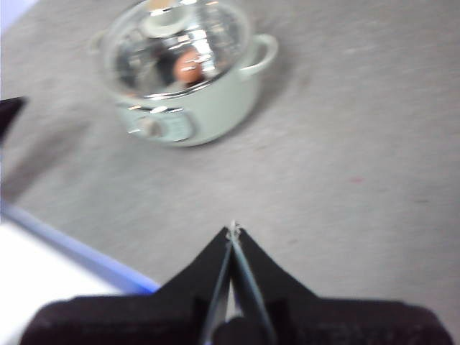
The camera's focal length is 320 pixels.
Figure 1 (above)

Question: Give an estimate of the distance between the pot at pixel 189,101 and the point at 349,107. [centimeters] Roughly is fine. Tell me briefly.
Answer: ~27 cm

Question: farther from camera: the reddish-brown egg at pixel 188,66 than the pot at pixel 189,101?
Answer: Yep.

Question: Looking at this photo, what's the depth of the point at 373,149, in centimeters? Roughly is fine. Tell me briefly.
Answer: Roughly 50 cm.

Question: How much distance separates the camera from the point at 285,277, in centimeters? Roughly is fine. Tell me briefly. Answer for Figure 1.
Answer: Depth: 9 cm.

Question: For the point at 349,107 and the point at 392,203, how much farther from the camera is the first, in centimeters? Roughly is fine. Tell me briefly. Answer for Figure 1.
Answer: Around 9 cm deeper.

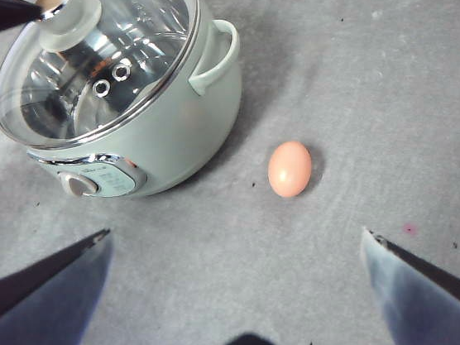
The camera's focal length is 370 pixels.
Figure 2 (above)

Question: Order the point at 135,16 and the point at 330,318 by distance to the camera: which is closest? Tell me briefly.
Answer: The point at 330,318, it seems.

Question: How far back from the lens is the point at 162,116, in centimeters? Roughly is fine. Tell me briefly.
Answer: Around 33 cm.

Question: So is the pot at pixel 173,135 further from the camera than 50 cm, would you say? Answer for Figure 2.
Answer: Nope.

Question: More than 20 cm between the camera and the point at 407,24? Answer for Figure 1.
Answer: Yep.

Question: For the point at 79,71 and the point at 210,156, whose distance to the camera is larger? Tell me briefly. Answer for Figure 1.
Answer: The point at 79,71, by depth.

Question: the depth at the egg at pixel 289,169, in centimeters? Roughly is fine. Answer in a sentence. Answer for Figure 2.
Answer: The camera is 35 cm from the egg at pixel 289,169.

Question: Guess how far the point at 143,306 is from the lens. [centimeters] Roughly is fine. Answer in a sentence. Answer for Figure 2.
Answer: The point at 143,306 sits about 39 cm away.

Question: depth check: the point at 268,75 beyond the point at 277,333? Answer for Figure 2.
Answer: Yep.

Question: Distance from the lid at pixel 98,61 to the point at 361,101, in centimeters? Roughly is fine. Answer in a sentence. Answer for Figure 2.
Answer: That's roughly 31 cm.

